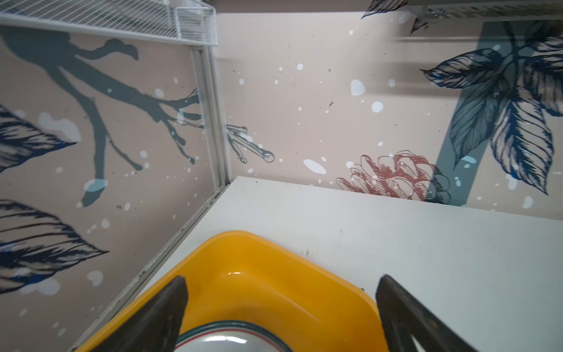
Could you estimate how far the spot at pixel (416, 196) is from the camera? ~497 millimetres
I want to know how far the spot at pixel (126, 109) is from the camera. ~319 millimetres
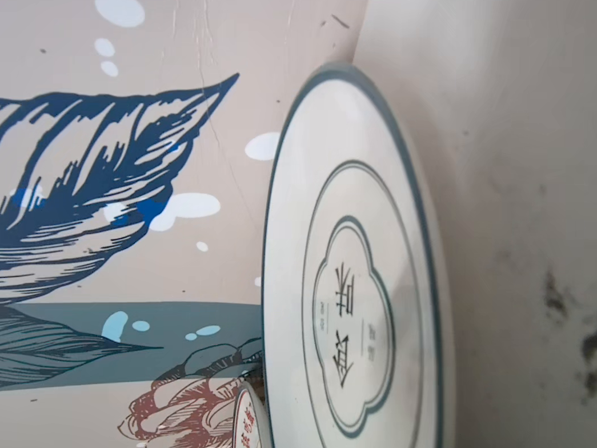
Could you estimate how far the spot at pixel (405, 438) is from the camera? ~101 millimetres
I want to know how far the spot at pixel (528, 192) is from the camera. ~71 millimetres
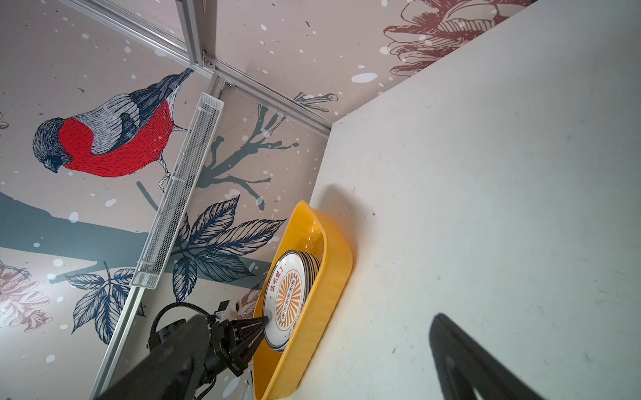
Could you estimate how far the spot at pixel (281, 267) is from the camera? ~537 millimetres
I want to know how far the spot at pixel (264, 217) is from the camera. ~714 millimetres
